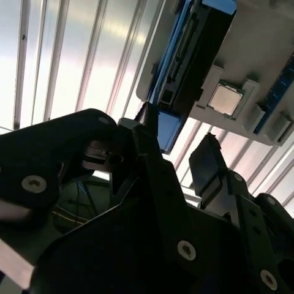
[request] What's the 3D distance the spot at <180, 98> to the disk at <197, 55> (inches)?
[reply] Roughly 1.1 inches.
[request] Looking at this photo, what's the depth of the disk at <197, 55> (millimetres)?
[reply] It's roughly 138 millimetres from the lens.
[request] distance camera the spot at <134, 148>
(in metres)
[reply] Depth: 0.103 metres.
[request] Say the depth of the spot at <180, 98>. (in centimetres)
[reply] That's 15.3 centimetres.
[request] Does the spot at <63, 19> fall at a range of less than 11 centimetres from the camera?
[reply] no
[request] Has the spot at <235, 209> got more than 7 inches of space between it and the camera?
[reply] no
